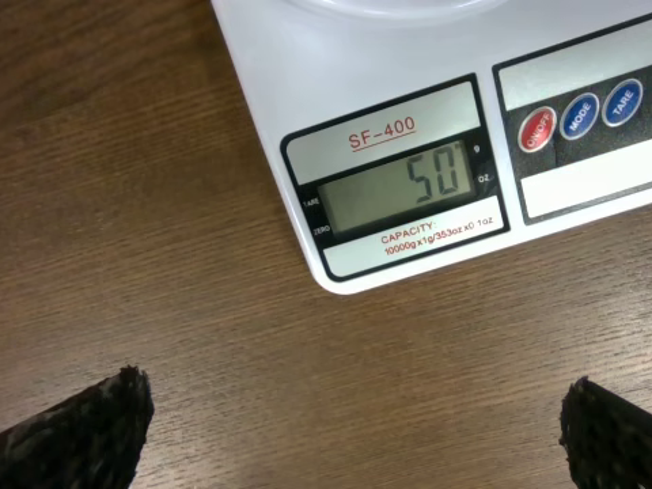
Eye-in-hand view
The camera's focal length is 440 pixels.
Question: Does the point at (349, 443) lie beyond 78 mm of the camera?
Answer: yes

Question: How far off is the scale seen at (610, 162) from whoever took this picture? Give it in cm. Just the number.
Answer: 14.4

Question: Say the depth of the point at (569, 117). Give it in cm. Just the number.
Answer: 14.1

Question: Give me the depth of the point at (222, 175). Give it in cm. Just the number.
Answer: 17.8

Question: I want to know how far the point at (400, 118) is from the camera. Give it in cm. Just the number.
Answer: 14.5

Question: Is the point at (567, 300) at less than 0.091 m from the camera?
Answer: no

